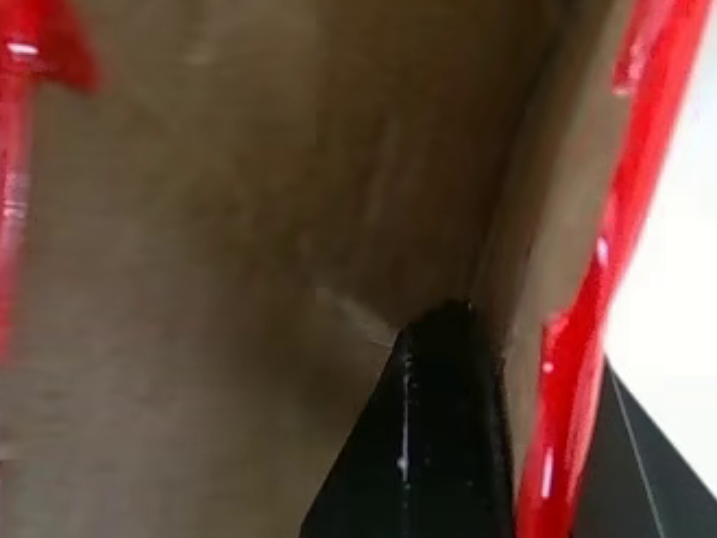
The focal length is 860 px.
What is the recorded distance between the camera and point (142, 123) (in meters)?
0.073

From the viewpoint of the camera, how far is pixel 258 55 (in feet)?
0.247

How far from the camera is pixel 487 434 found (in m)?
0.068

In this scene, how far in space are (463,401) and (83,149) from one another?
0.037m

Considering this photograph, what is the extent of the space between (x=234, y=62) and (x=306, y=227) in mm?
17

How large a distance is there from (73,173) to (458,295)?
4.2 cm

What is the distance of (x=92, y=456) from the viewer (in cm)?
8.2

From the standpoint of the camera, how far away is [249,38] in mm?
74

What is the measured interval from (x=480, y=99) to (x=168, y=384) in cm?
4.1

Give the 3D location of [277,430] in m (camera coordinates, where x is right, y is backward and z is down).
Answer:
(-0.008, -0.088, 0.016)

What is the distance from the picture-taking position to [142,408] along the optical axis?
8.3 cm

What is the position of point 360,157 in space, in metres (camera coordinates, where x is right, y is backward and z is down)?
(0.000, -0.084, -0.011)

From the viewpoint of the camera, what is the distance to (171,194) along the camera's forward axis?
7.8 cm

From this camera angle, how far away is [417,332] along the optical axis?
0.084 metres

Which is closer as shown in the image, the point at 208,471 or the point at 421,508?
the point at 421,508

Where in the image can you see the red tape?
[620,253]
